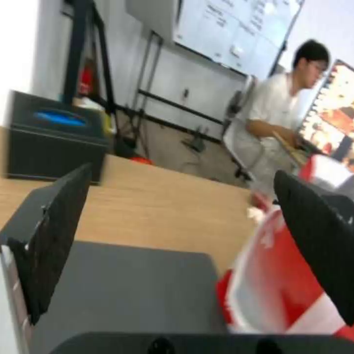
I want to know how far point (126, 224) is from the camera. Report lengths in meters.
About 0.534 m
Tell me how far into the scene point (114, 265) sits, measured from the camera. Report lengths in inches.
About 17.7 in
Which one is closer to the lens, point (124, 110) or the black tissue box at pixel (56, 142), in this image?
The black tissue box at pixel (56, 142)
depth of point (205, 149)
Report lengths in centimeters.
About 333.8 cm
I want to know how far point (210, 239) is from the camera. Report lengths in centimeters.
About 63.7 cm
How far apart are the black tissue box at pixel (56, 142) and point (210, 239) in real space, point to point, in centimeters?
About 41.4 cm
